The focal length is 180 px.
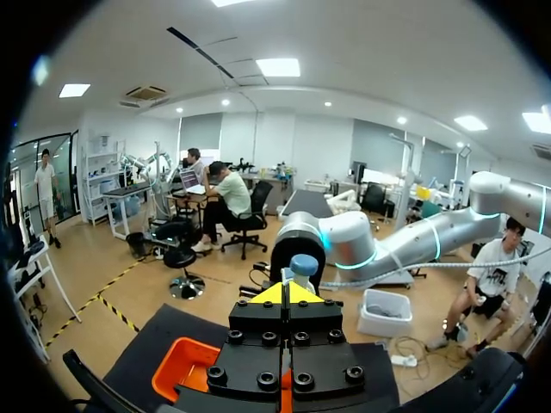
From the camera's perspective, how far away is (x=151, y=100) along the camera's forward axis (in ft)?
8.659

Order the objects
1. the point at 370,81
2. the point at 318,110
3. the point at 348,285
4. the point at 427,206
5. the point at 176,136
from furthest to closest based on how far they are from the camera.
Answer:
the point at 176,136 > the point at 318,110 > the point at 370,81 > the point at 427,206 > the point at 348,285

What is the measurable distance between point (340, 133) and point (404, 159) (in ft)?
6.886

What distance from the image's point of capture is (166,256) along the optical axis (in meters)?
1.338

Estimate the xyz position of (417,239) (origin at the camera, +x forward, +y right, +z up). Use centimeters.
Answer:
(31.0, 28.5, -5.2)

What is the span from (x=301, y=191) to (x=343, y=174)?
288.3 cm

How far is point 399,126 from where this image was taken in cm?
386.3

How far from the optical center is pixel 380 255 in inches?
13.66

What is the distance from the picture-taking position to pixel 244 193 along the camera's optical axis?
209.6 cm

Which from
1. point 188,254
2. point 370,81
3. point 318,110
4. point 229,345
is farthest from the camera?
point 318,110

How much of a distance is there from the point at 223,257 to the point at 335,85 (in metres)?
3.282

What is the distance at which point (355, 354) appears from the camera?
1.147ft

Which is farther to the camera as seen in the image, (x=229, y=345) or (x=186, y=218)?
(x=186, y=218)

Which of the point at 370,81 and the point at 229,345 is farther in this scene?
the point at 370,81

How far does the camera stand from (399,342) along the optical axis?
97.8 cm

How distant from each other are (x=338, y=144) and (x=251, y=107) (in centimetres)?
251.4

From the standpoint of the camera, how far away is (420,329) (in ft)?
3.462

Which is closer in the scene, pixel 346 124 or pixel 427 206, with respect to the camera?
pixel 427 206

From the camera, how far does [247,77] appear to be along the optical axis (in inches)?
96.92

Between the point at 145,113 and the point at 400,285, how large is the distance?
244.54 inches

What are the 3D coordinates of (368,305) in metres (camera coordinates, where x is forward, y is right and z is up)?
(1.326, 0.741, -0.792)

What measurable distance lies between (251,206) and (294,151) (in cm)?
301.2

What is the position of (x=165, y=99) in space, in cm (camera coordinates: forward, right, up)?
(288.0, -268.3, 263.4)
